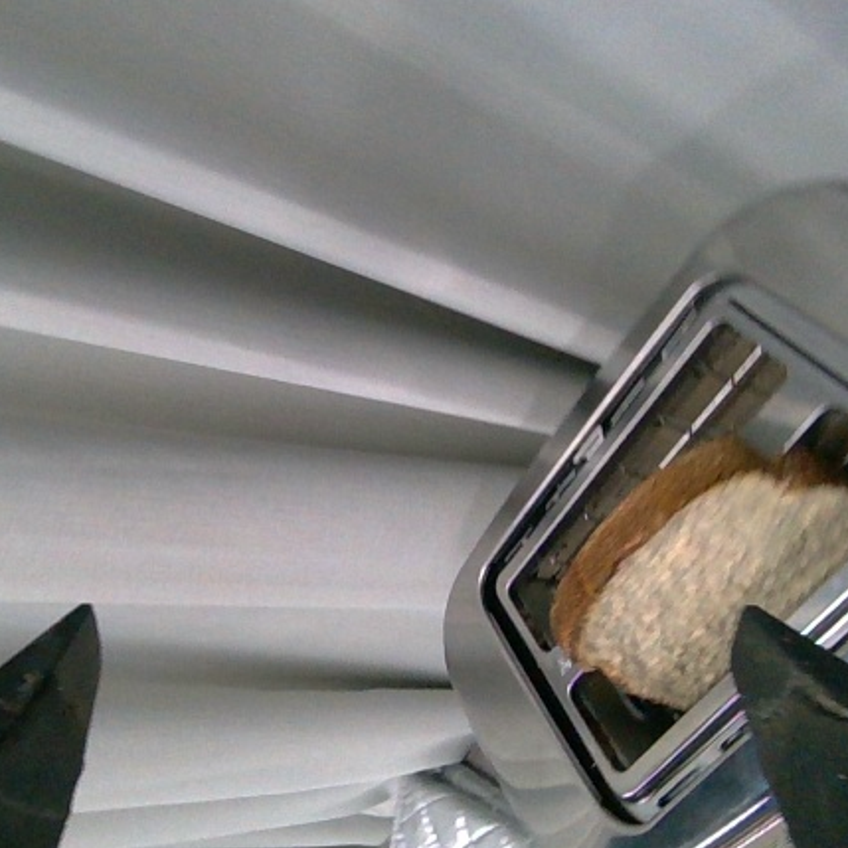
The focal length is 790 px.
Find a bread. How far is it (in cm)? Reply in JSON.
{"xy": [726, 530], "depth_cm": 23.6}
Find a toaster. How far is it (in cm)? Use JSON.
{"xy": [811, 331], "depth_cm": 24.4}
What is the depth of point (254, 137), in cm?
28.3
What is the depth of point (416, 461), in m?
0.399
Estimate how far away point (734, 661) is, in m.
0.101
